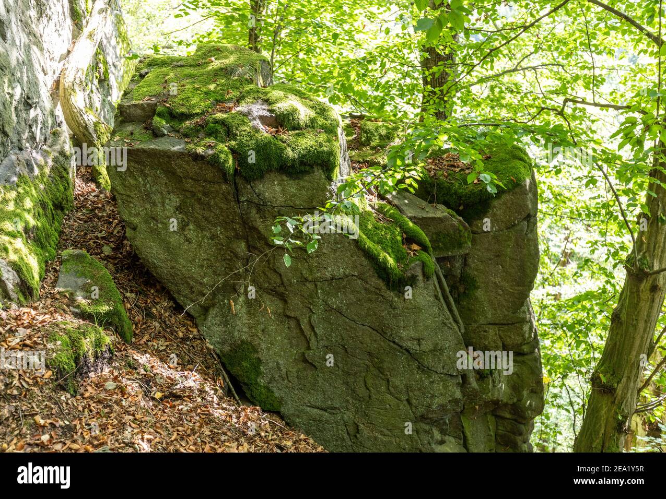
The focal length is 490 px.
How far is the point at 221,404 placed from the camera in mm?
5912

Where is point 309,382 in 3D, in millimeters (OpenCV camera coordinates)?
(-319, 1814, 6713)

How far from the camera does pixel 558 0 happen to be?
9.73 m

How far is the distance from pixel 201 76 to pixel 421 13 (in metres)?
5.48

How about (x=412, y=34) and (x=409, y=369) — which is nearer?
(x=409, y=369)

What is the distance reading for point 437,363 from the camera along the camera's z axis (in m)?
7.07

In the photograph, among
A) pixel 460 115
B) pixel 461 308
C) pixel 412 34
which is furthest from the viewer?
pixel 460 115

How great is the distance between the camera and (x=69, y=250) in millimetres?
6269

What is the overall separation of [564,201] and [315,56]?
732 centimetres

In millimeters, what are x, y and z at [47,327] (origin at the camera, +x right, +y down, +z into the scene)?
(-2837, 775, 4893)

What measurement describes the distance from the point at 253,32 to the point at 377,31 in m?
4.01

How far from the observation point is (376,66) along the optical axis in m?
12.7

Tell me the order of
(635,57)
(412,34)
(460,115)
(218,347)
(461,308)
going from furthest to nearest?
(635,57) > (460,115) > (412,34) > (461,308) > (218,347)

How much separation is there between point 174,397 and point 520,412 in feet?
19.8

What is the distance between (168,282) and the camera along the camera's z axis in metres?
6.59

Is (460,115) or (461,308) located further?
(460,115)

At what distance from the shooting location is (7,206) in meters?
5.62

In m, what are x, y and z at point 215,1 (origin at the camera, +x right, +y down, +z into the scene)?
(-2.74, -5.78, 11.50)

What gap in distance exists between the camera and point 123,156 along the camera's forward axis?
6.22m

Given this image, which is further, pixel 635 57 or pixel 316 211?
pixel 635 57

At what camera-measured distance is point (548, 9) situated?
39.8 feet

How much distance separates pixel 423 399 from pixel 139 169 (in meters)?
4.95

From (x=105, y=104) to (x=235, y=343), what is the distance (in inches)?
241
